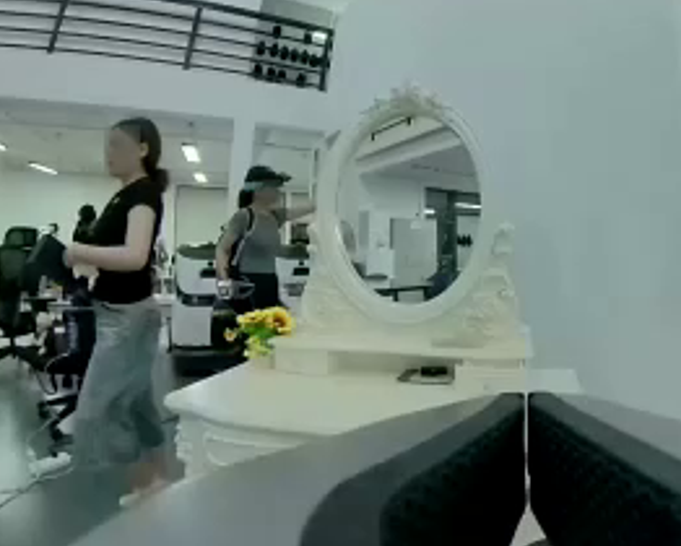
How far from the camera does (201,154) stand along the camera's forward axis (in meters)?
5.003

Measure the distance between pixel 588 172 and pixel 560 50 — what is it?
1.650ft

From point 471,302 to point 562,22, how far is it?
3.544 feet

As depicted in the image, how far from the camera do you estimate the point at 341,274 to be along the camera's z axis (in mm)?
1256

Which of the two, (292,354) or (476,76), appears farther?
(476,76)

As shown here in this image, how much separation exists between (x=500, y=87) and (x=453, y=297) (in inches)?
38.36

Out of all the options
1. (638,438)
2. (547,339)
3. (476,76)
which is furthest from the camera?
(476,76)

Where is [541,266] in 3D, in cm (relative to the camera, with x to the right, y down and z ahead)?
(68.3, -0.8, 124.9)

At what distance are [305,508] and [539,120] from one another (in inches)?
57.92

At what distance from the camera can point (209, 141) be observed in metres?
4.892

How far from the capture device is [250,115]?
4389mm

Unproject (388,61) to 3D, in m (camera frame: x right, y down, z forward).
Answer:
(0.250, -1.500, 2.614)

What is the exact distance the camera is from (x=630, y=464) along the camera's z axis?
0.060 m

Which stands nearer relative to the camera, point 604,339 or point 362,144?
point 604,339

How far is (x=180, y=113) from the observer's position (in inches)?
165.93

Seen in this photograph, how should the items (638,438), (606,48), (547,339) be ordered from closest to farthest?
1. (638,438)
2. (606,48)
3. (547,339)

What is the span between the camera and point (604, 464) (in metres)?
0.067

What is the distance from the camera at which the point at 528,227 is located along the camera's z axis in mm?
1304

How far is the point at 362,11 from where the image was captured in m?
3.270

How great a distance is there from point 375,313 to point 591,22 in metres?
1.212

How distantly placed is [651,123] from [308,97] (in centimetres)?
423.7

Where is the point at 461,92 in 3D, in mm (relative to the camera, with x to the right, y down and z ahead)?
(530, -874, 1718)

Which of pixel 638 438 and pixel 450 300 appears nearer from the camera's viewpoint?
pixel 638 438
